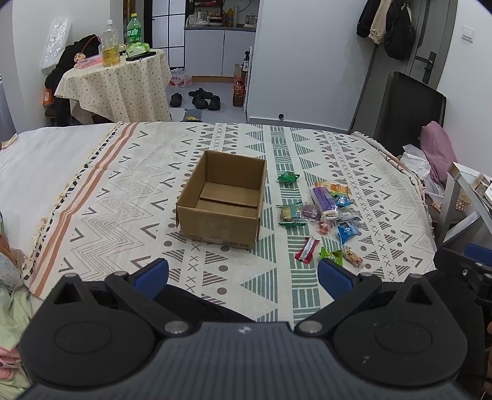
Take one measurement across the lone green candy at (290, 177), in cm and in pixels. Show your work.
Actual size ≈ 6.3 cm
Opposite edges: (277, 177), (299, 177)
Size in pixels = 299 - 277 = 22 px
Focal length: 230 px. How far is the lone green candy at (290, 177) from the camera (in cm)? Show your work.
Depth = focal length * actual size / size in pixels = 230 * 6.3 / 22 = 65.9 cm
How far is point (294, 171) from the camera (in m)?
0.678
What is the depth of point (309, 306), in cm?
39.1
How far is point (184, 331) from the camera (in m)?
0.058
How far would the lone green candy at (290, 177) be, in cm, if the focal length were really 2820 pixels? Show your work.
Depth = focal length * actual size / size in pixels = 2820 * 6.3 / 22 = 807.5 cm
